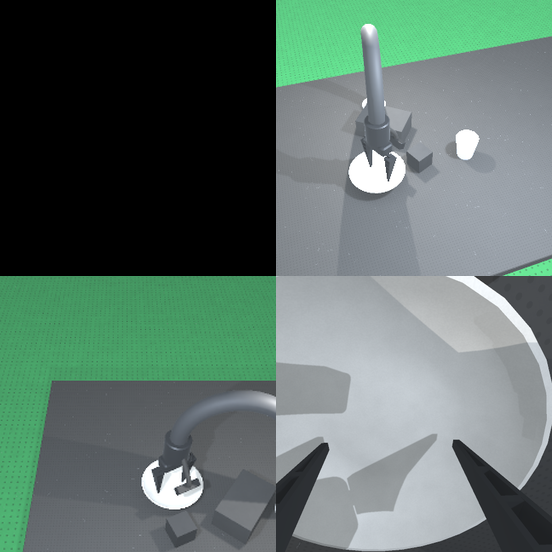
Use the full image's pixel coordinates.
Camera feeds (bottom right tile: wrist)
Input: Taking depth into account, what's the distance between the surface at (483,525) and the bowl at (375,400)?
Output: Approximately 19.9 centimeters.
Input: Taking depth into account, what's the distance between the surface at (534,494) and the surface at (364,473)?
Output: Approximately 17.4 centimeters.
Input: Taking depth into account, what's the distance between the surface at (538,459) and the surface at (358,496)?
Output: Approximately 13.0 centimeters.
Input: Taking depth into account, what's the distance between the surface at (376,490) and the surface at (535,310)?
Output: Approximately 16.5 centimeters.
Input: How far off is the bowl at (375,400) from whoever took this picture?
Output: Approximately 10.8 centimeters.
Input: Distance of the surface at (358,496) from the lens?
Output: Approximately 13.7 centimeters.
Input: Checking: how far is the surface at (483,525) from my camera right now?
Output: Approximately 20.4 centimeters.
